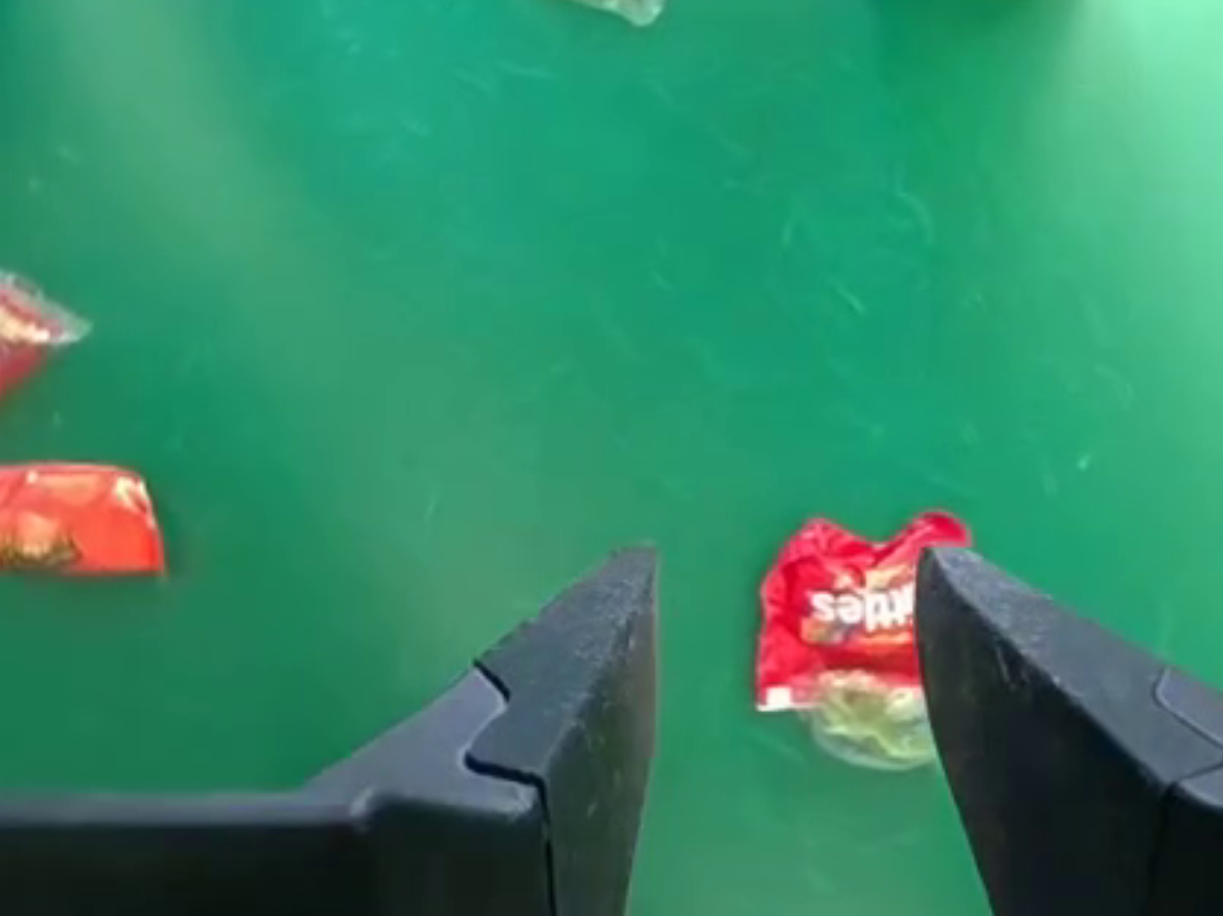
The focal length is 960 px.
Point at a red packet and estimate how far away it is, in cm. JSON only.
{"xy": [33, 516], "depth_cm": 32.8}
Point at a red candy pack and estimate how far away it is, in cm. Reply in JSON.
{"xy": [838, 583], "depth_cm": 34.1}
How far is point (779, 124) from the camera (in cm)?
39.9
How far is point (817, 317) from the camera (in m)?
0.379
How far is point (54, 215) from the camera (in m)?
0.372
